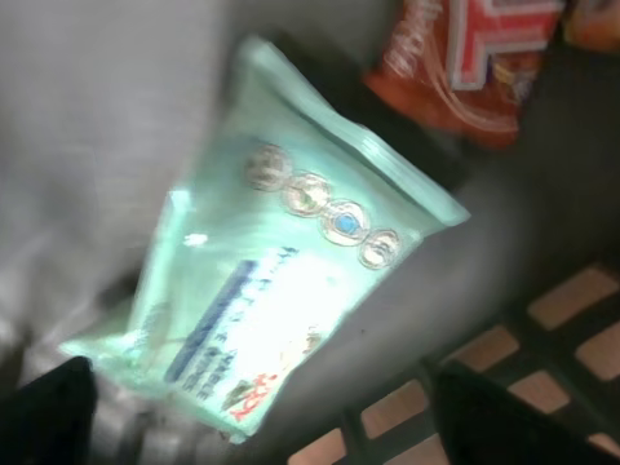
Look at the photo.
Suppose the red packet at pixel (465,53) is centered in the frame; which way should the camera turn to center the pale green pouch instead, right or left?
left
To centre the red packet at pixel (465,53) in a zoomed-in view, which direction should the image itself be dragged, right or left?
left
